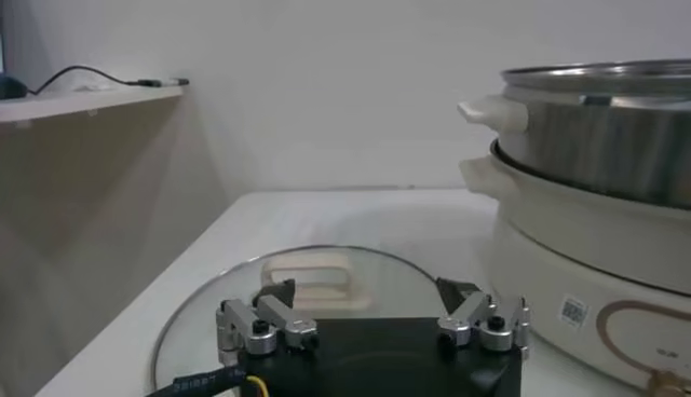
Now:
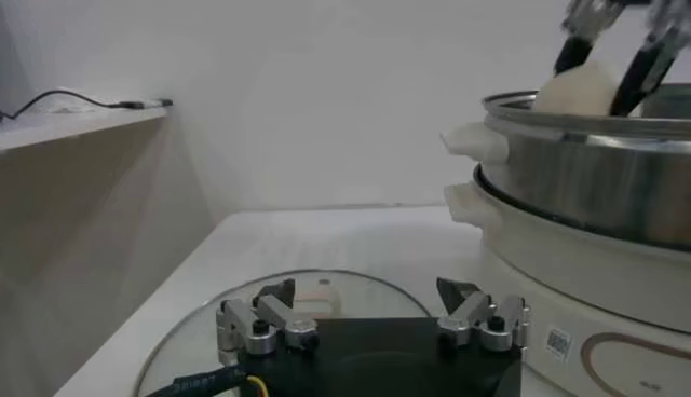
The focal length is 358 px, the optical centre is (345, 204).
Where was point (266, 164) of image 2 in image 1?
[280, 144]
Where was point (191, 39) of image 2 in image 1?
[207, 17]
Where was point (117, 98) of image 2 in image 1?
[135, 77]
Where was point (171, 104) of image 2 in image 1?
[187, 83]
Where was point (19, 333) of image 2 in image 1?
[43, 307]
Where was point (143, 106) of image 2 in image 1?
[160, 84]
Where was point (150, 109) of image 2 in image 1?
[167, 87]
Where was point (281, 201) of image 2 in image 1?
[294, 181]
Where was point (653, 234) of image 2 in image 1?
[678, 197]
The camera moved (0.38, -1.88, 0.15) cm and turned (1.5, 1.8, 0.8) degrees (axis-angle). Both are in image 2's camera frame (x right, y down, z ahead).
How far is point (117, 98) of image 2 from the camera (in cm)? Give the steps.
Match in image 1: (135, 77)
Lens distortion: small
With the camera's turn undone = (135, 77) rotated by (-1.5, -1.8, -0.8) degrees = (120, 88)
Disparity in y = 88 − 98 = -10 px
Pixels from centre = 88 − 204 = -116 px
Depth = (focal length × move down − pixels from centre × move ahead) ÷ disparity = (358 × (-1.88) − (-116) × 0.15) ÷ (-10) = (-673.04 − (-17.4)) ÷ (-10) = -655.64 ÷ (-10) = 65.6 cm
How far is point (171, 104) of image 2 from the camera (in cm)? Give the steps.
Match in image 1: (187, 83)
Lens distortion: small
With the camera's turn undone = (187, 83) rotated by (-1.5, -1.8, -0.8) degrees = (173, 94)
Disparity in y = 94 − 104 = -10 px
Pixels from centre = 94 − 204 = -110 px
Depth = (focal length × move down − pixels from centre × move ahead) ÷ disparity = (358 × (-1.88) − (-110) × 0.15) ÷ (-10) = (-673.04 − (-16.5)) ÷ (-10) = -656.54 ÷ (-10) = 65.7 cm
